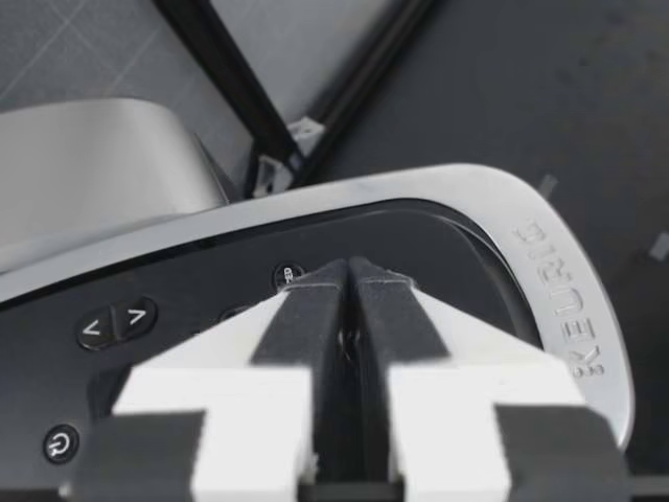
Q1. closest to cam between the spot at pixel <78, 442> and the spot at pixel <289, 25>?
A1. The spot at pixel <78, 442>, I think.

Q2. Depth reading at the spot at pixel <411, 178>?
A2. About 18.3 cm.

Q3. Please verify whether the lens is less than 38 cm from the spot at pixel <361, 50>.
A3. No

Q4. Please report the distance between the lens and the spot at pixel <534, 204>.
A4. I'd estimate 18.1 cm.

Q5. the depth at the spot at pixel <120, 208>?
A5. About 19.7 cm from the camera.

